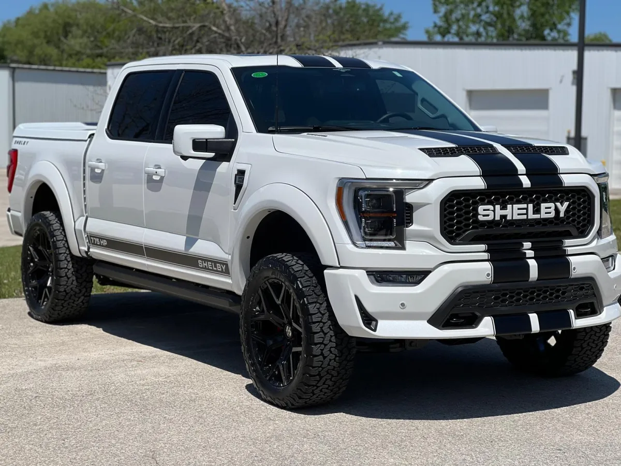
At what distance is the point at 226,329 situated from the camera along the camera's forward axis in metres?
7.88

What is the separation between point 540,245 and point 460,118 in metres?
1.72

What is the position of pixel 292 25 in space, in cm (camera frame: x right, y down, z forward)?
(-41, -477, 2278)

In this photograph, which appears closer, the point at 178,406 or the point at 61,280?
the point at 178,406

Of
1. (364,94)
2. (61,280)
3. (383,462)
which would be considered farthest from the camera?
(61,280)

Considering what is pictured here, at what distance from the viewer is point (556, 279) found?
16.9 feet

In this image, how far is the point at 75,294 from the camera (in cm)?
771

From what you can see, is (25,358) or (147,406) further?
(25,358)

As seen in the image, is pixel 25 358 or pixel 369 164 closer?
pixel 369 164

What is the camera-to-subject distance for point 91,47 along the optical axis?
64750 mm

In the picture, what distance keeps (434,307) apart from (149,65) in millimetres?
3349

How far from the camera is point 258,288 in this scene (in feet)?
18.0

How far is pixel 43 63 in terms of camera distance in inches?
3100

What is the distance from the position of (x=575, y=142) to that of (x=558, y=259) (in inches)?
574

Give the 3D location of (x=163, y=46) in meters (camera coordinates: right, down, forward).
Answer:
(-3.55, -4.50, 23.95)

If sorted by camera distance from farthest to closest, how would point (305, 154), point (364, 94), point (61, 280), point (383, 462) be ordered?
point (61, 280) → point (364, 94) → point (305, 154) → point (383, 462)

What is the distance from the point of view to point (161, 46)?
24172mm

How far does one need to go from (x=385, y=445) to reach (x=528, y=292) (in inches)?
43.2

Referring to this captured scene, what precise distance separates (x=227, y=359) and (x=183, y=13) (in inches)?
738

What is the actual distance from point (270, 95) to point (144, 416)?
2148 mm

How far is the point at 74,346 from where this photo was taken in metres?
7.09

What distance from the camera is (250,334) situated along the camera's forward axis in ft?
18.2

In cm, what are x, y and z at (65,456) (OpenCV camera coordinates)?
(-112, 102, 454)
